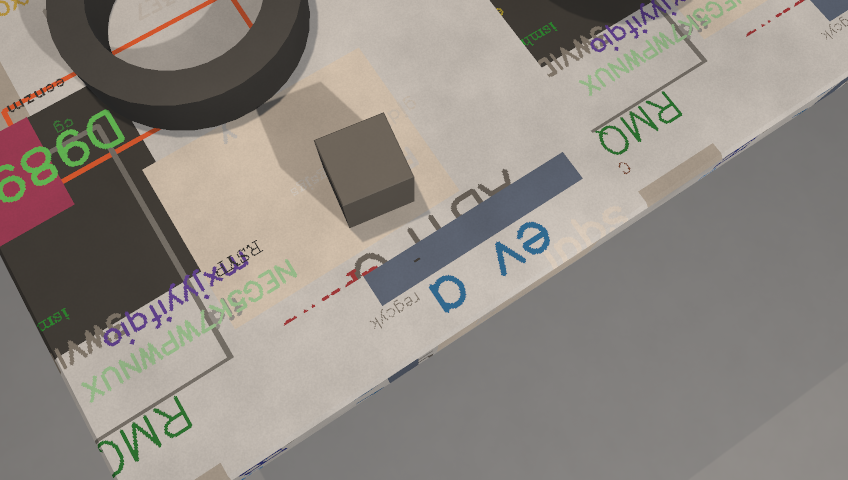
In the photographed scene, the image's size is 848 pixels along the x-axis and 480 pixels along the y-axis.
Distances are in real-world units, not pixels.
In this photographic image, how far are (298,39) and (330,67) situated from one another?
0.02 m

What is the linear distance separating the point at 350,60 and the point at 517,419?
0.91 meters

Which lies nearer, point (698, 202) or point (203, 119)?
point (203, 119)

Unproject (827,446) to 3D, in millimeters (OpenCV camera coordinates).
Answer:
(641, 328, 1121)

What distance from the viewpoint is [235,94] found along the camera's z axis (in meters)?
0.29

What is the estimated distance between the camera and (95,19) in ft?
1.01

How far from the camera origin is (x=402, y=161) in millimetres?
273

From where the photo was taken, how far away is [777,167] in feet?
4.10

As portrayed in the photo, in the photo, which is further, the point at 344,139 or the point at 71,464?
the point at 71,464

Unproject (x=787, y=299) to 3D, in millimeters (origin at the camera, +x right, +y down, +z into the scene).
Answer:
(611, 100, 1186)

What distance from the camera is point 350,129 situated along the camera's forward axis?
27.6 centimetres

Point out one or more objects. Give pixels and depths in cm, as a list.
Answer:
- cube (366, 169): 27.2 cm

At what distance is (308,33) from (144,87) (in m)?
0.08

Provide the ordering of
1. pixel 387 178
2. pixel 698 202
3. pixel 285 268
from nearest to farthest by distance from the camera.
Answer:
pixel 387 178 < pixel 285 268 < pixel 698 202

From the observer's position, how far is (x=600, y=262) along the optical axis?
3.938 feet

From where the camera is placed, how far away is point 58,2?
297 mm

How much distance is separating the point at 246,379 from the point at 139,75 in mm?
131

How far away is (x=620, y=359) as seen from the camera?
3.792 ft
